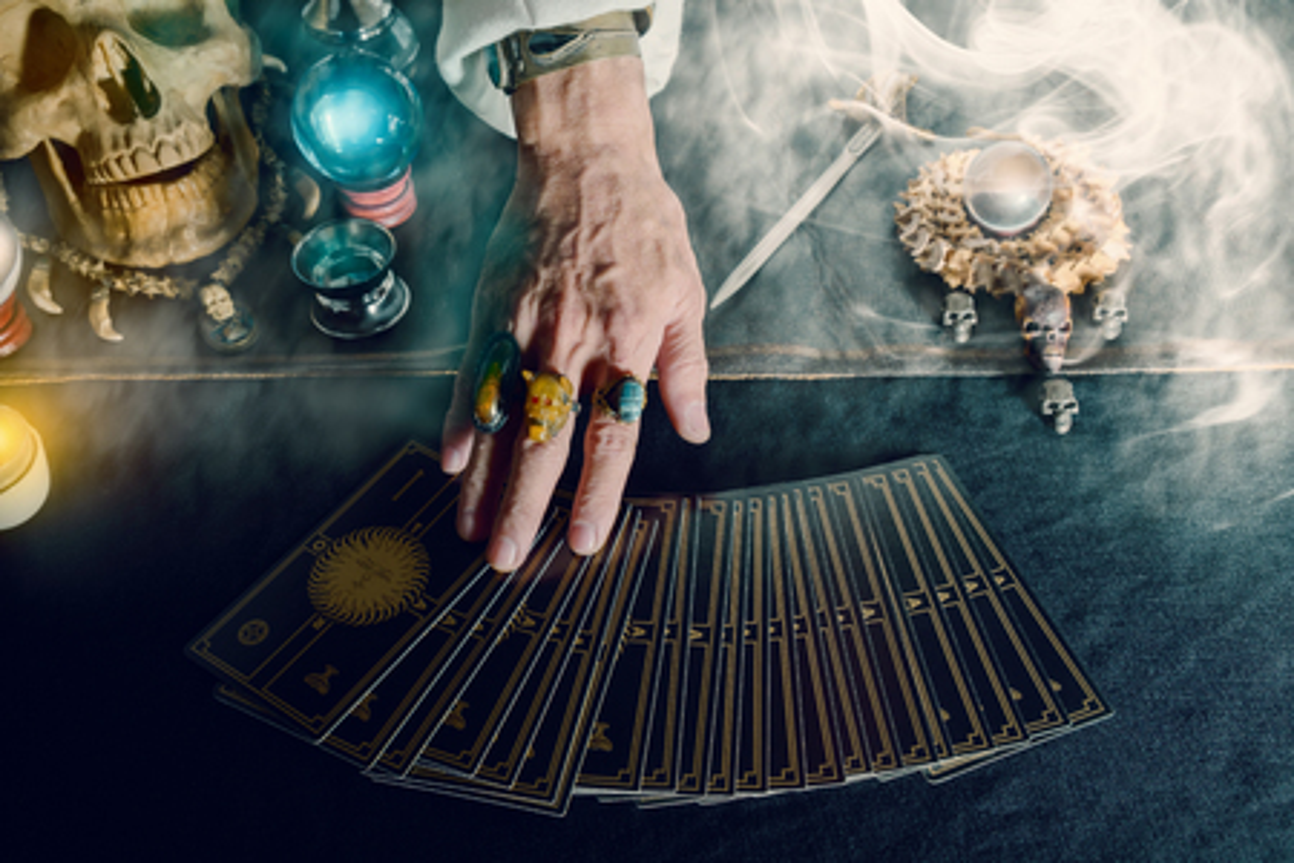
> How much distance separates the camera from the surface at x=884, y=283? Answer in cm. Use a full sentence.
Seen from the camera, the surface at x=884, y=283 lies at a depth of 42.8 centimeters.
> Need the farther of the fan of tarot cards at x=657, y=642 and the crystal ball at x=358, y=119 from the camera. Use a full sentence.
Checking the fan of tarot cards at x=657, y=642 against the crystal ball at x=358, y=119, the farther from the camera turns out to be the crystal ball.
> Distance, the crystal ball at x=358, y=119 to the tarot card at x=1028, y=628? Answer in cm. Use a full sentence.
The distance separating the crystal ball at x=358, y=119 and the tarot card at x=1028, y=628 is roughly 34.4 centimeters.
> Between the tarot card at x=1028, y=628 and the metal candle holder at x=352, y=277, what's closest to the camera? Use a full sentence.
Of the metal candle holder at x=352, y=277 and the tarot card at x=1028, y=628, the one nearer the lens is the tarot card.
